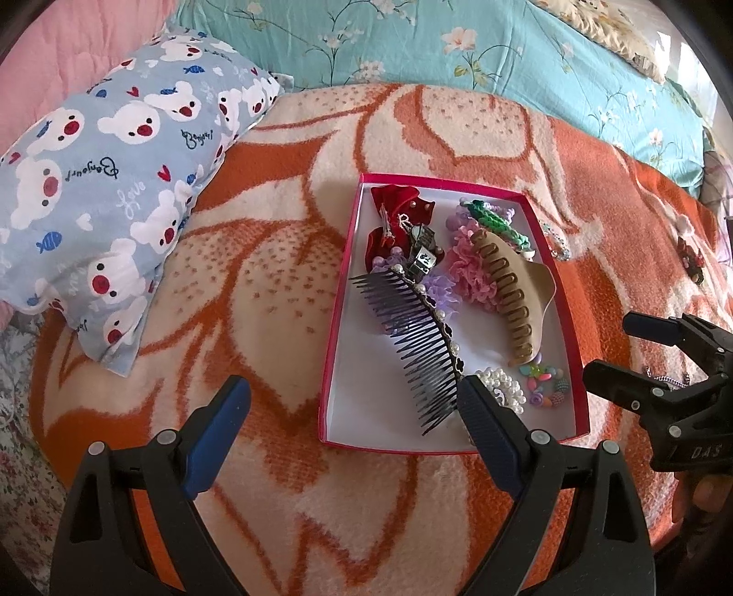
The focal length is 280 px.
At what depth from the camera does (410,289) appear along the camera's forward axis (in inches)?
8.12

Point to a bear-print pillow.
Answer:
(110, 184)

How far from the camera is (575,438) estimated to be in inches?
6.17

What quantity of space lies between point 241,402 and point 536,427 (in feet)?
0.71

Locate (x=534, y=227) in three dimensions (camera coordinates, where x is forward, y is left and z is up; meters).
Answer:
(0.269, -0.210, 0.084)

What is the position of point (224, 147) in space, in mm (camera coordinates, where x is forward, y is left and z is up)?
(343, 189, 225)

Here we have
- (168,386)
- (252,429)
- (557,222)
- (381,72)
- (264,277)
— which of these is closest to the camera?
(252,429)

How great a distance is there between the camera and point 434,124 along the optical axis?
382mm

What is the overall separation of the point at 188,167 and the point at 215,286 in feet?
0.50

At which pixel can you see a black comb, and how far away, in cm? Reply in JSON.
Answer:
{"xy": [408, 339], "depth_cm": 18.7}

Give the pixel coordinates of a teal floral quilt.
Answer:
[458, 46]

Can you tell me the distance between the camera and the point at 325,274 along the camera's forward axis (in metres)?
0.26

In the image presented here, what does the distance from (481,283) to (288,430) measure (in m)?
0.19

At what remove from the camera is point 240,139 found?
394mm

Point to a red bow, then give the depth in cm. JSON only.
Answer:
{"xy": [396, 211], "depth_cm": 28.0}

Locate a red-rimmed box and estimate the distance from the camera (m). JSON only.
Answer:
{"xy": [337, 312], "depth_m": 0.219}

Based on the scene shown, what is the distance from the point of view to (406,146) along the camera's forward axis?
1.181 ft

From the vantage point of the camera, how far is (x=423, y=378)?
0.594 feet

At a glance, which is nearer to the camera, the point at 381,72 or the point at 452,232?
the point at 452,232

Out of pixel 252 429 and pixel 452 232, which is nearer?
pixel 252 429

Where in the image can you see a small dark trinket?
[692,262]

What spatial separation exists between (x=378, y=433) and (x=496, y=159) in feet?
1.33

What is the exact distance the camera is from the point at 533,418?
181 mm
